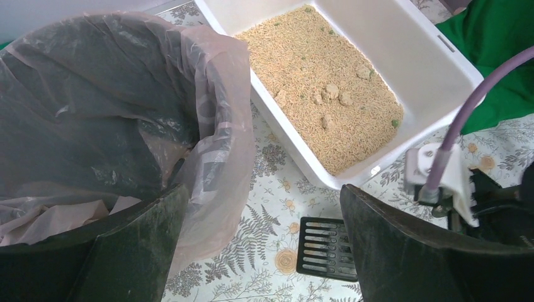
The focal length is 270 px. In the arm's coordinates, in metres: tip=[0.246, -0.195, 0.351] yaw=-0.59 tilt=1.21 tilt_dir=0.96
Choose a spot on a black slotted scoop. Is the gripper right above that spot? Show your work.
Black slotted scoop: pixel (325, 260)
Spot straight below the gripper: (255, 229)
Gap right in the image: about 0.118 m
Gap up in the image: about -0.050 m
Image right, in the arm's axes = (cos(yaw), sin(yaw)) = (cos(-0.59), sin(-0.59)) = (0.831, -0.556)
Image up, in the arm's axes = (-sin(yaw), cos(yaw)) = (0.556, 0.831)
Move = gap right * image right + gap up * image up = 0.118 * (0.831, -0.556) + (-0.050) * (0.556, 0.831) = (0.070, -0.107) m
New position = tip + move = (0.246, -0.195) + (0.070, -0.107) = (0.316, -0.302) m
Distance to move = sqrt(0.070^2 + (-0.107)^2) = 0.128 m
Lined up (within 0.02 m)? 0.128 >= 0.02, so no
